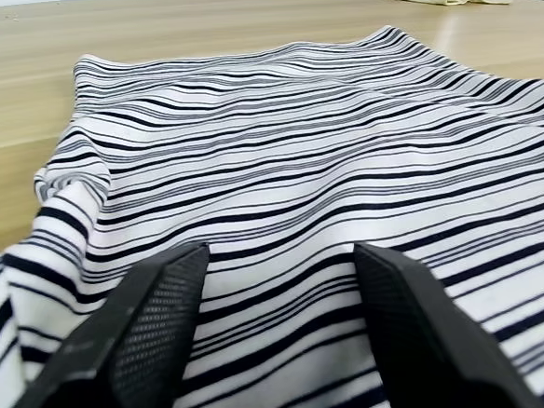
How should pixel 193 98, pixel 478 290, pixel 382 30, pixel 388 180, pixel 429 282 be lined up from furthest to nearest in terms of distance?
pixel 382 30, pixel 193 98, pixel 388 180, pixel 478 290, pixel 429 282

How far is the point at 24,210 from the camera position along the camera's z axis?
12.3 cm

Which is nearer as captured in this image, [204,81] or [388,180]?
[388,180]

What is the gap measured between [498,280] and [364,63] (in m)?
0.227

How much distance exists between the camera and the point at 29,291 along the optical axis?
0.277 feet

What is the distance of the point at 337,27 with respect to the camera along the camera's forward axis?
362 mm

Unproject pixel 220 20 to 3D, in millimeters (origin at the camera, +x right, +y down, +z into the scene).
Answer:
(-66, -233, 373)

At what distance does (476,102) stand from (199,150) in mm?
190

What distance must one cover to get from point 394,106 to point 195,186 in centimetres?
14.3

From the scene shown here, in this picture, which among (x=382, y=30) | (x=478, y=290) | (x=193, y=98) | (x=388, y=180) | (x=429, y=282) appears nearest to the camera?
(x=429, y=282)

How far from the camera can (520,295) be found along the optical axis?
87mm

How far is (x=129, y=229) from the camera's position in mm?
118

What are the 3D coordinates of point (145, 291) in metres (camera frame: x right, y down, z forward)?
(-0.028, 0.019, 0.063)

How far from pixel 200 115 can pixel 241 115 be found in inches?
1.05

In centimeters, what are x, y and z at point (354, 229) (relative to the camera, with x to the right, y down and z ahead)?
(3.2, 1.0, 10.7)

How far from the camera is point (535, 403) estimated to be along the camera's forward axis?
0.044 m

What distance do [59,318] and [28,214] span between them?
2.47 inches

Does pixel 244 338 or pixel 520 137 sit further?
pixel 520 137

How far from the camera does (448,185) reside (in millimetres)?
130

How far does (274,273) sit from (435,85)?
210 millimetres

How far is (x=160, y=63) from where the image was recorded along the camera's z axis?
24.3cm

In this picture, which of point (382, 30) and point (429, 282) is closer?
point (429, 282)

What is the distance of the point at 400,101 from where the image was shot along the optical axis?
0.656ft
